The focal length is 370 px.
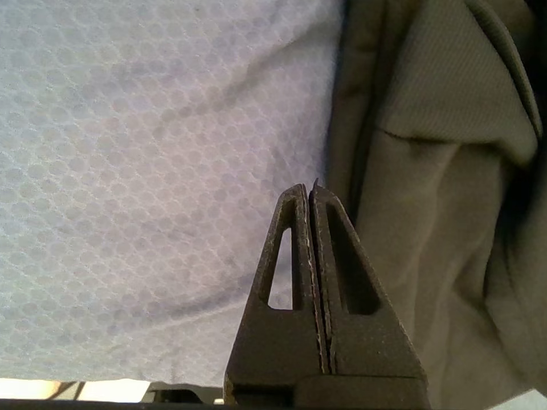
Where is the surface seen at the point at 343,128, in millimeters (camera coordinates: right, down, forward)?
(37, -41, 198)

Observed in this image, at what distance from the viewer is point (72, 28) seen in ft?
0.49

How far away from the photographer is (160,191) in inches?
7.06

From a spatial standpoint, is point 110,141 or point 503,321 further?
point 503,321

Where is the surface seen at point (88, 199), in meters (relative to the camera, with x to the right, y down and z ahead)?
(-0.085, -0.003, 0.169)

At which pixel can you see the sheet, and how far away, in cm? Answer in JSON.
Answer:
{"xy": [109, 171], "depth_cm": 16.9}

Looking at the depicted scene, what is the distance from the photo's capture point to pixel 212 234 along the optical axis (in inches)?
7.65

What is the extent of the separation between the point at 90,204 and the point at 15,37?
72 millimetres

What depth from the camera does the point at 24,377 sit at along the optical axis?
0.20 metres

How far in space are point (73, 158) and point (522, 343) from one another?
0.923ft

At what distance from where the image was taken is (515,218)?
0.680 ft

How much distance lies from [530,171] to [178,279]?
0.662 ft

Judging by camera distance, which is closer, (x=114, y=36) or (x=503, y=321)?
(x=114, y=36)

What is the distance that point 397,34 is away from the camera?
17.2 centimetres

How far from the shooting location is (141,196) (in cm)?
17.7

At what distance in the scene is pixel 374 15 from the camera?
0.18m

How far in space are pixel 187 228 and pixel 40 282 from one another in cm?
7.2
